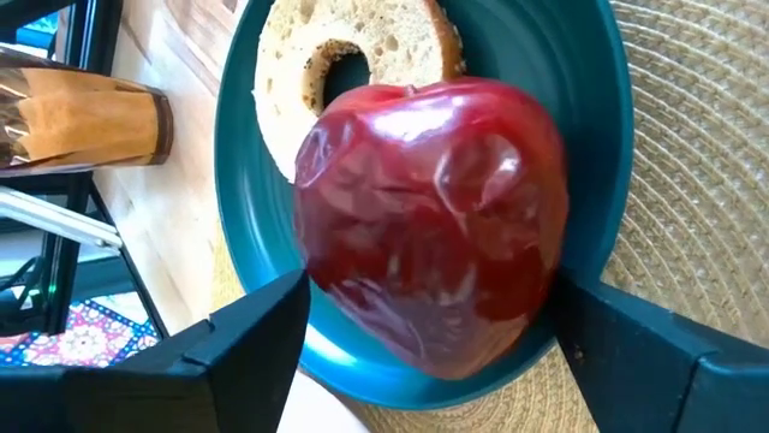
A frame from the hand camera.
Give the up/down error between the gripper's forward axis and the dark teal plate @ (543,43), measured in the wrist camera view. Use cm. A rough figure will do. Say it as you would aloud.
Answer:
Six centimetres up.
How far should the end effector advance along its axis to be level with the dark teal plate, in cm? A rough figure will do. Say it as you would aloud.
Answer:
Four centimetres.
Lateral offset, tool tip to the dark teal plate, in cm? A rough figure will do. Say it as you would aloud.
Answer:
Four centimetres to the right.
